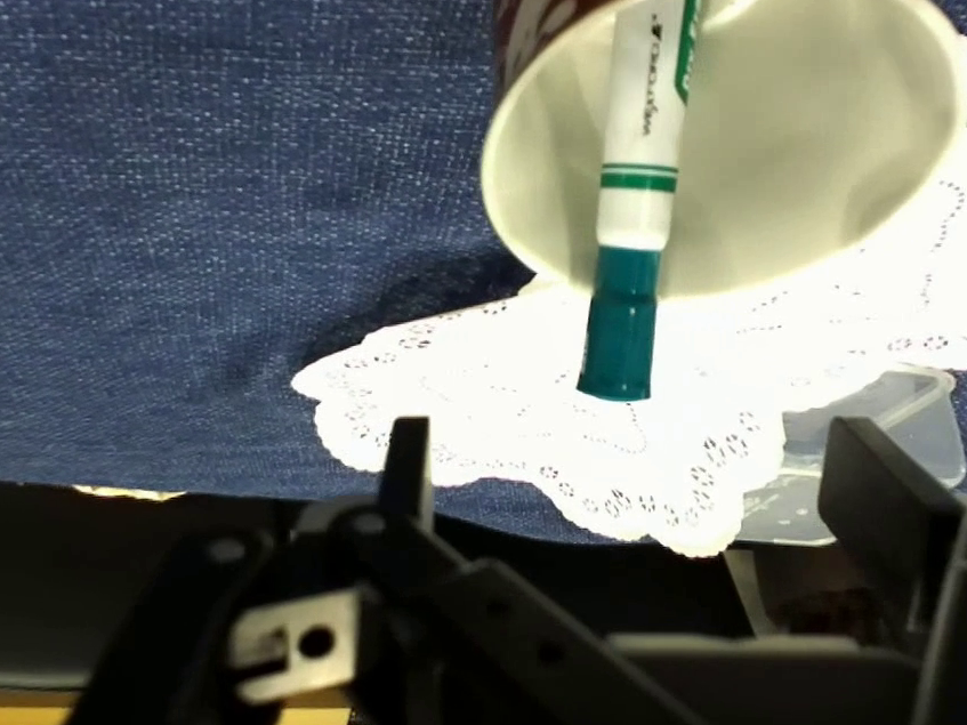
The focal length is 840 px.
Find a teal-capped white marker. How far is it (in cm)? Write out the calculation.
Position in the image: (653, 46)
Opposite edges: (600, 186), (674, 196)
Size in the image = √((674 - 600)² + (196 - 186)²) = 75 px
True size ≈ 1.6 cm
Depth = focal length · true size / size in the image = 840 · 1.6 / 75 = 17.9 cm
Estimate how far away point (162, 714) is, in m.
0.084
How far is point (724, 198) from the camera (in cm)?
19.7
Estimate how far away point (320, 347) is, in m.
0.393
